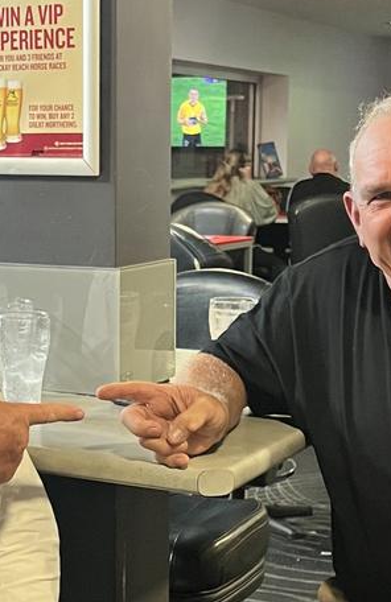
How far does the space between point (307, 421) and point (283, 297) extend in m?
0.21

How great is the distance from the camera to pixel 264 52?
1117 centimetres

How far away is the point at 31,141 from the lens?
1860 mm

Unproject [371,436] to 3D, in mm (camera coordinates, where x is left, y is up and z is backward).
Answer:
(-256, -198, -1650)

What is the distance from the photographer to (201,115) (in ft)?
34.6

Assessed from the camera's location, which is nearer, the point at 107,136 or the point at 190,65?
the point at 107,136

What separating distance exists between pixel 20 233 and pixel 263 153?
998 centimetres

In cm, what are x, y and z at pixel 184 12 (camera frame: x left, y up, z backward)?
(10, 243, -970)

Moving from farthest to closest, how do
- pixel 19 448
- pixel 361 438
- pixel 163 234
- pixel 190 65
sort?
pixel 190 65 → pixel 163 234 → pixel 361 438 → pixel 19 448

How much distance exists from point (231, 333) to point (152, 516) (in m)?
0.33

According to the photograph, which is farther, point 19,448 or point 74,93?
point 74,93

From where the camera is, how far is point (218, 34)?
10330 millimetres

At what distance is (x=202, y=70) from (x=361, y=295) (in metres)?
9.04

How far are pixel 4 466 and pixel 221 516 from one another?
92cm

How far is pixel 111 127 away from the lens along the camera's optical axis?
181 cm

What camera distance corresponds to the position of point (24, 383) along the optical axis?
5.70ft

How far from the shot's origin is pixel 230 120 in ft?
37.0

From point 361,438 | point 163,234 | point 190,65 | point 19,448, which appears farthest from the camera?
point 190,65

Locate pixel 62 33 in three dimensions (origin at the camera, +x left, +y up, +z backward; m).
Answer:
(0.21, 0.43, -1.81)

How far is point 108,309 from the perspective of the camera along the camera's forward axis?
71.4 inches

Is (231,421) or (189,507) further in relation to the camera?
(189,507)

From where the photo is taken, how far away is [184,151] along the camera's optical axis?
32.9ft

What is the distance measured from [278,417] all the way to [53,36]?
0.71 metres
